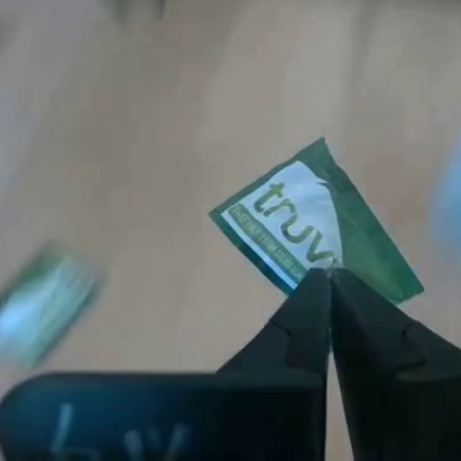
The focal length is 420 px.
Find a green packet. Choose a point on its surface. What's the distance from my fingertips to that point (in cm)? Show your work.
Where the fingertips would meet: pixel (324, 299), depth ≈ 10.9 cm
Green packet: pixel (26, 319), depth ≈ 20.9 cm
Forward = object depth - fingertip depth = 20.9 - 10.9 = 10.0 cm
Right of the fingertips ≈ -14.1 cm
Down from the fingertips ≈ 2.7 cm
Distance = √(forward² + right² + down²) = √(10.0² + (-14.1)² + 2.7²) = 17.5 cm
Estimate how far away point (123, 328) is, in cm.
21.6
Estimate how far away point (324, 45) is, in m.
0.333
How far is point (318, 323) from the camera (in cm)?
7.7
